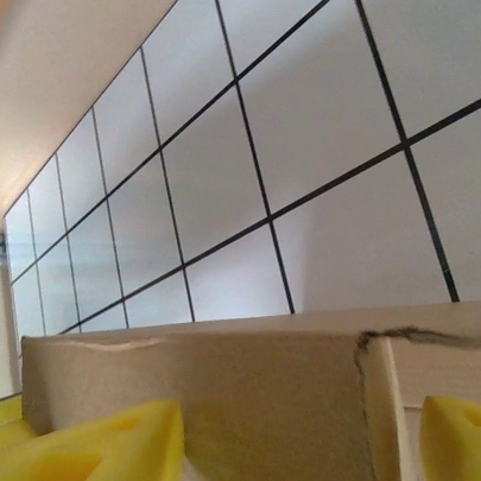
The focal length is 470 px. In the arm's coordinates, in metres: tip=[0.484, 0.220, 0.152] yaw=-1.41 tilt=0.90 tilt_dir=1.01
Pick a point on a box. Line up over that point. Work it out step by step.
Box: pixel (303, 405)
Where the gripper would land: (301, 423)
Offset right in the image ≈ 0.014 m
Offset up in the image ≈ 0.009 m
Image right, in the arm's axes = (cos(yaw), sin(yaw)) = (cos(-1.41), sin(-1.41)) = (0.160, -0.987)
Image up, in the arm's axes = (-sin(yaw), cos(yaw)) = (0.987, 0.160)
Move = offset right × image right + offset up × image up = 0.014 × (0.160, -0.987) + 0.009 × (0.987, 0.160) = (0.011, -0.012) m
Goal = tip + move = (0.484, 0.220) + (0.011, -0.012) = (0.495, 0.208) m
Length of the move = √(0.011² + (-0.012)²) = 0.016 m
Lined up before moving (within 0.02 m)? 0.016 < 0.02, so yes
